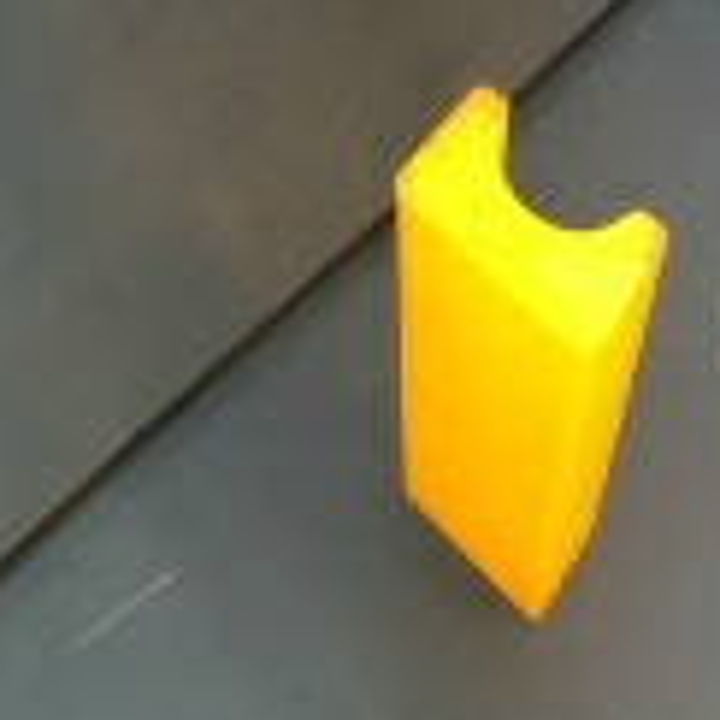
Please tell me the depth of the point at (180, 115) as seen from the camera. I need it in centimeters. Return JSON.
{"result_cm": 26}
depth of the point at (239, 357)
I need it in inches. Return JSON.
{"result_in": 11}
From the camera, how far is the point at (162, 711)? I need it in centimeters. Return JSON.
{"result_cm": 24}
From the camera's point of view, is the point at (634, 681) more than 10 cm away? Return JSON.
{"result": true}
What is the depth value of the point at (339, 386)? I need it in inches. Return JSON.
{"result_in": 11}
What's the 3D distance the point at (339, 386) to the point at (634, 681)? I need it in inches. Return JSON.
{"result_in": 4}
